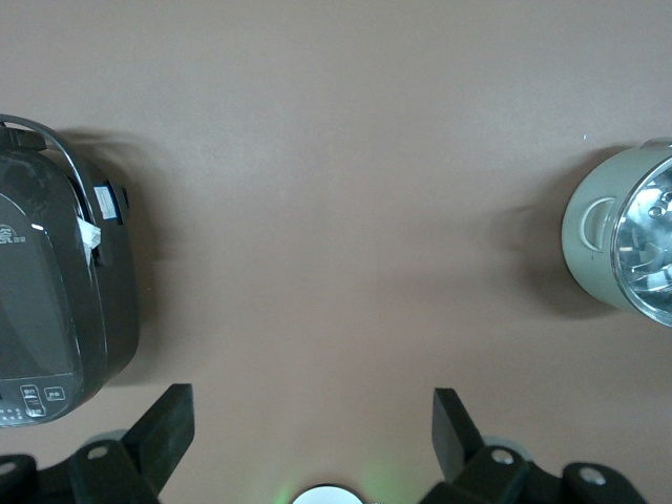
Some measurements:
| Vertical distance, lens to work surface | 64.0 centimetres |
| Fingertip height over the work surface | 48.9 centimetres |
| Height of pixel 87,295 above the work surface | 16.3 centimetres |
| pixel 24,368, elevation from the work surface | 18.9 centimetres |
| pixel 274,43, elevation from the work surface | 0.0 centimetres |
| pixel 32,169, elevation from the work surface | 15.5 centimetres |
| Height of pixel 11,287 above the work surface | 19.0 centimetres |
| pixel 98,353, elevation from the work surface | 15.7 centimetres |
